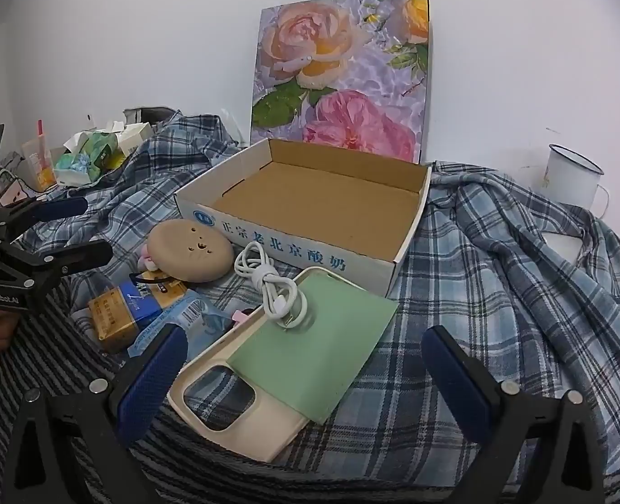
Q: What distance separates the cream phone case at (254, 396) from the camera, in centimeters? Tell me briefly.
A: Depth: 15.1 cm.
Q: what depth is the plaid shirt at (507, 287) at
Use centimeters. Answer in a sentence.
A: It's roughly 19.6 cm from the lens.
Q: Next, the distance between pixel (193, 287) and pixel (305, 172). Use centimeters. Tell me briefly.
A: About 23.0 cm.
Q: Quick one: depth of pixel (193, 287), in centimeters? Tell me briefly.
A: Maybe 22.9 cm.
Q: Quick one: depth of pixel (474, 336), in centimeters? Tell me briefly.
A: Roughly 17.3 cm.
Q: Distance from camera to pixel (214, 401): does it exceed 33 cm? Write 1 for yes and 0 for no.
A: 0
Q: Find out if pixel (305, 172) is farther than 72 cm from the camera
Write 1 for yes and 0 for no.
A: 0
